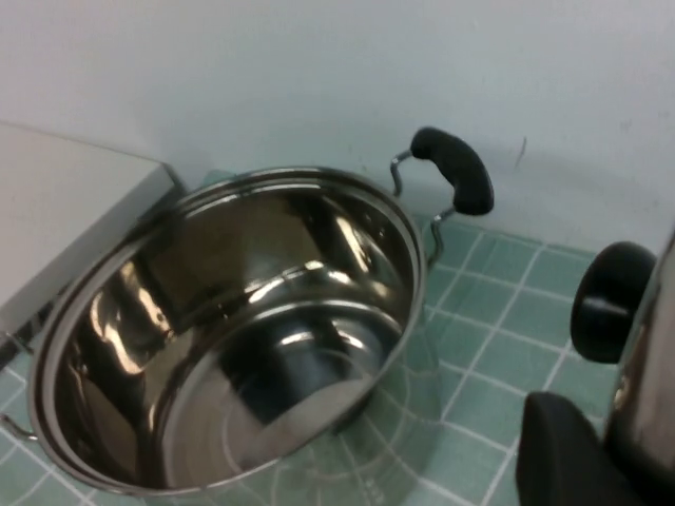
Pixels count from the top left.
The camera sees the spot at (115,315) at a depth of four hundred thirty-four millimetres.
The depth of the knob at (612,300) is one hundred eighty-four millimetres.
Along the camera's viewing axis, the spot at (632,201) is four hundred twenty-one millimetres out.
The distance between the lens and the spot at (382,474) is three hundred forty-four millimetres.
The camera sees the spot at (422,416) at a depth of three hundred fifty-nine millimetres.
Of the spot at (288,35) and the spot at (81,338), the one with the larger depth is the spot at (288,35).
Along the camera's viewing axis, the spot at (495,163) is four hundred sixty-four millimetres out.
